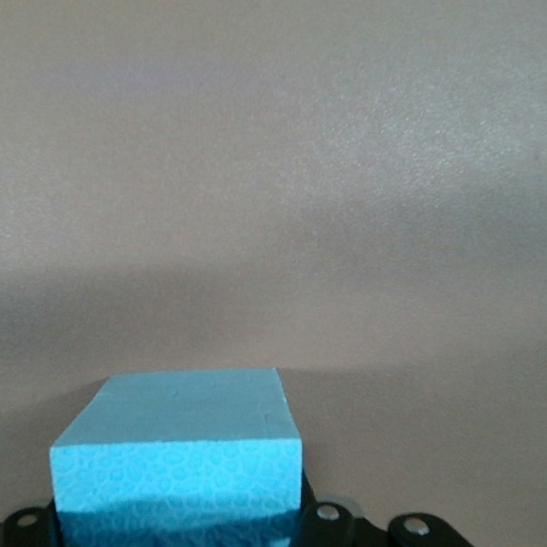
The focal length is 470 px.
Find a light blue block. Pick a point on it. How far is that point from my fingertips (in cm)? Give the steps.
Where the fingertips would meet: pixel (192, 465), depth ≈ 16.4 cm
Light blue block: pixel (178, 468), depth ≈ 10.9 cm
Ahead = object depth - fingertip depth = 10.9 - 16.4 = -5.5 cm
Right of the fingertips ≈ 0.0 cm
Down from the fingertips ≈ -2.0 cm
Straight-line distance = √(ahead² + right² + down²) = √((-5.5)² + 0.0² + (-2.0)²) = 5.9 cm
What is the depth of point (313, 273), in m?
0.16
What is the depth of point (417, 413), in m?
0.17
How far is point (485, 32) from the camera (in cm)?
15.2
